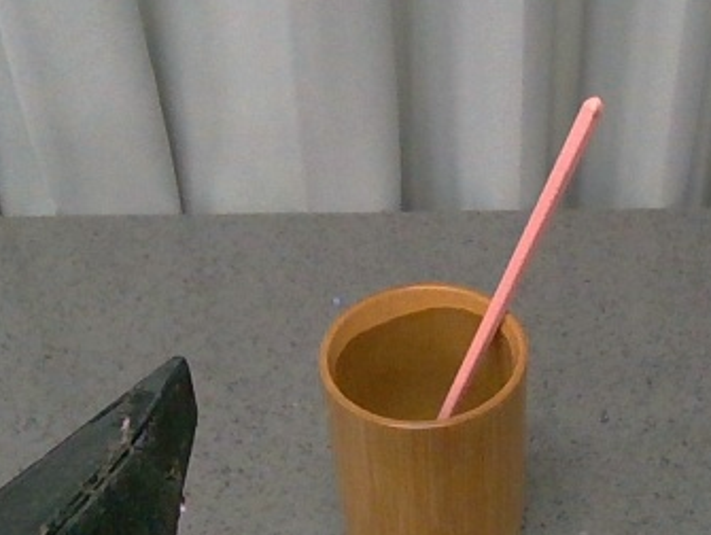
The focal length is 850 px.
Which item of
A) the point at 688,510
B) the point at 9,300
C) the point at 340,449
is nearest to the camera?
the point at 340,449

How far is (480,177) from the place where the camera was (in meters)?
0.65

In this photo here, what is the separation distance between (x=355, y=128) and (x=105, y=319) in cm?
21.4

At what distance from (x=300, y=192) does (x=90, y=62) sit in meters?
0.17

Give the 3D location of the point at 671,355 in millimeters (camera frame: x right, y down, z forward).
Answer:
(191, 54, 500)

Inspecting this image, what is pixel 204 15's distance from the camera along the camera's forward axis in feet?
1.95

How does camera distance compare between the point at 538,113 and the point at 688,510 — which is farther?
the point at 538,113

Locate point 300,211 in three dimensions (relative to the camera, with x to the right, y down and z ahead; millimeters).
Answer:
(-41, -44, 660)

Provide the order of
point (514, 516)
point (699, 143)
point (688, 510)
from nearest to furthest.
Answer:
1. point (514, 516)
2. point (688, 510)
3. point (699, 143)

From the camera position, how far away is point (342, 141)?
62.1cm

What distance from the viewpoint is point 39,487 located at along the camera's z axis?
8.2 cm

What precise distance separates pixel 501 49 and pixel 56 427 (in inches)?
14.53

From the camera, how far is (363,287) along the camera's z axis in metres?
0.58

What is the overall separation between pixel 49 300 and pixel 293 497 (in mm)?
245

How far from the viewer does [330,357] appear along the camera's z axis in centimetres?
33.8

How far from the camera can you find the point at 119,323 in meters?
0.56

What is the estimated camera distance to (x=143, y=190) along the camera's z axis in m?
0.66

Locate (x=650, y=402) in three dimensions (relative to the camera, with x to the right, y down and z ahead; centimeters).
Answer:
(16.7, 7.7, 47.1)

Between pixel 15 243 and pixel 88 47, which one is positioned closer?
pixel 88 47

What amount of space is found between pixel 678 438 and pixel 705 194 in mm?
298

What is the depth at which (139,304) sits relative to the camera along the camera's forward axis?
0.58m

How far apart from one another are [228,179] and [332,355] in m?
0.35
